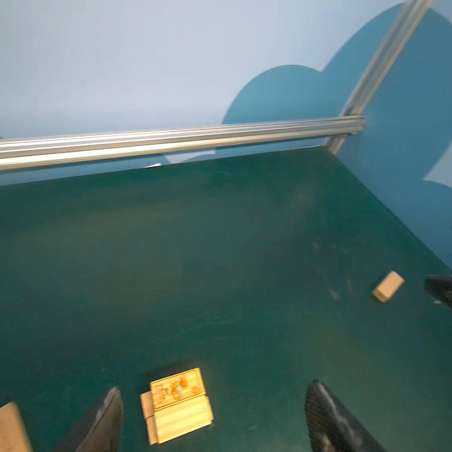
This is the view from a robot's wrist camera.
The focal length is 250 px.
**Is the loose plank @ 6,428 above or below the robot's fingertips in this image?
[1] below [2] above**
[1]

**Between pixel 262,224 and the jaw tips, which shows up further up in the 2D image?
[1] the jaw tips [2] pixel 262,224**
[2]

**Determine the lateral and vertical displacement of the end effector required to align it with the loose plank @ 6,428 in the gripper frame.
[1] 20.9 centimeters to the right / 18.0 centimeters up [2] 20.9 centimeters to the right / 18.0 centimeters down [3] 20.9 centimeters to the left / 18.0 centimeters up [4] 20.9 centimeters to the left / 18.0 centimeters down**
[4]

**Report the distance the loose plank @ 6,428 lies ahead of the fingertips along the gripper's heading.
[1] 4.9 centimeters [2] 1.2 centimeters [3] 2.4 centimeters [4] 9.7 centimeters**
[4]

